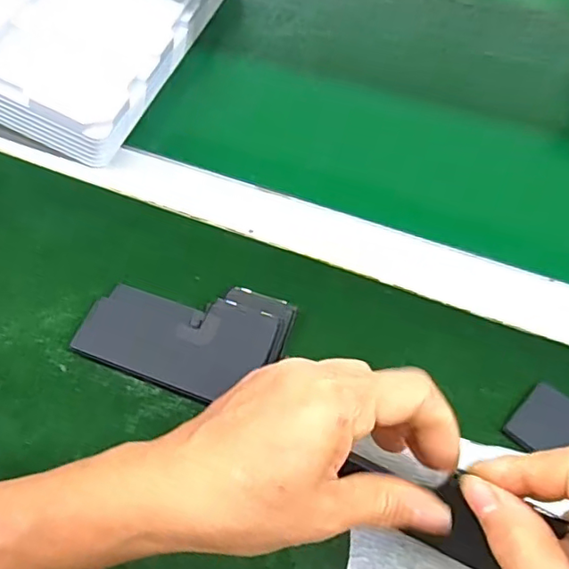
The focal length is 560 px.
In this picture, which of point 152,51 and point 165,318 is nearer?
point 165,318

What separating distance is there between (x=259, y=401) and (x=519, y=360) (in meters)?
0.182

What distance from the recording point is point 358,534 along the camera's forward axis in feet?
0.896

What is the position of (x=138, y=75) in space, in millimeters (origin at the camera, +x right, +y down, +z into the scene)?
(-108, -150, 407)

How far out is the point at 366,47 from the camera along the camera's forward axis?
0.496 metres

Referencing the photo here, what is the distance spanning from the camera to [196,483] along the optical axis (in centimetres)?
19.8

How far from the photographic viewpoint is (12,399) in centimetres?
29.3

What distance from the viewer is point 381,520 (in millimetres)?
228

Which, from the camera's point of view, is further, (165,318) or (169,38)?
(169,38)

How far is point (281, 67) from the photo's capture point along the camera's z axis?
1.575 ft

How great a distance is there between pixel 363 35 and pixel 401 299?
261mm

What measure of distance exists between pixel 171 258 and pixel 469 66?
0.968 ft

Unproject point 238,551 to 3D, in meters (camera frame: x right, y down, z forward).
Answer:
(-0.018, 0.104, 0.209)

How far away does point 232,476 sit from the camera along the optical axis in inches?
7.90

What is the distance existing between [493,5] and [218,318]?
0.388 metres

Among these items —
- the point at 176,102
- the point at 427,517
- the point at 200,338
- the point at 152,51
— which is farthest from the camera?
the point at 176,102

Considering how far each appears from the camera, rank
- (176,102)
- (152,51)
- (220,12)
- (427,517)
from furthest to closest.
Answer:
(220,12) > (176,102) > (152,51) > (427,517)

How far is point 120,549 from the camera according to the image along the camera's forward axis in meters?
0.193

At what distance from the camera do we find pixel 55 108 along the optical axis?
1.215ft

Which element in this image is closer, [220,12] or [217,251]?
[217,251]

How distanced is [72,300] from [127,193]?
9.5cm

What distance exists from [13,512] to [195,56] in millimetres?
402

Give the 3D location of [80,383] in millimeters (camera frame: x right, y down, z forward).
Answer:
(-117, 57, 302)
